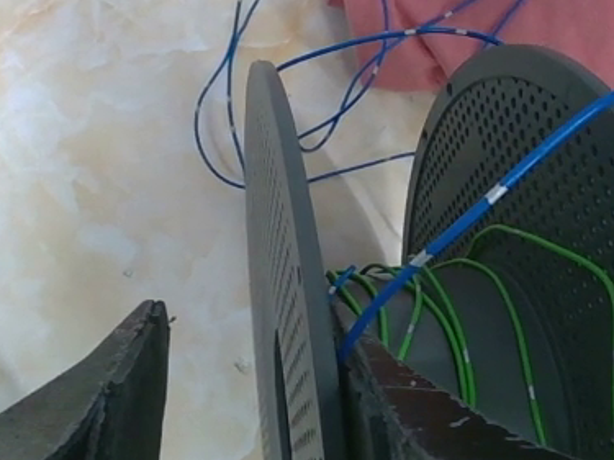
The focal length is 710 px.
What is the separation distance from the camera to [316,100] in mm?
316

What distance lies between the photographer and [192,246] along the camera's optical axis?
0.300 metres

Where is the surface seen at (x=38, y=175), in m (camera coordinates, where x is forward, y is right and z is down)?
(0.296, -0.116, -0.023)

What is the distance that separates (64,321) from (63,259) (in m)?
0.026

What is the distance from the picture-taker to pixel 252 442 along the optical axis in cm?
29.3

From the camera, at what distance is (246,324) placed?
0.299 metres

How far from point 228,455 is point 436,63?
181 millimetres

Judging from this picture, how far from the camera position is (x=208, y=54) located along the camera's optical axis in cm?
31.2

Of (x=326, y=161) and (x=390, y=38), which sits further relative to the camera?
(x=326, y=161)

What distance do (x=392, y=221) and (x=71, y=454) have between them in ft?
0.822

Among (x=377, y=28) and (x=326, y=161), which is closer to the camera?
(x=377, y=28)

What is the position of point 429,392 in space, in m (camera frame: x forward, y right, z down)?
(0.098, 0.016, 0.022)

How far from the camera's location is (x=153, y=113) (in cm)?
30.5

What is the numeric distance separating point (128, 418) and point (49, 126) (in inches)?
9.27

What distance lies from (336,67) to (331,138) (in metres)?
0.032

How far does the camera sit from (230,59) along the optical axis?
313mm

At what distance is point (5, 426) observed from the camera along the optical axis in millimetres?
81

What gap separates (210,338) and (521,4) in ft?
0.592

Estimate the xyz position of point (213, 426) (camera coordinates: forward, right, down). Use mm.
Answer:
(292, -39, 82)

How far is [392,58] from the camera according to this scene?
0.951ft
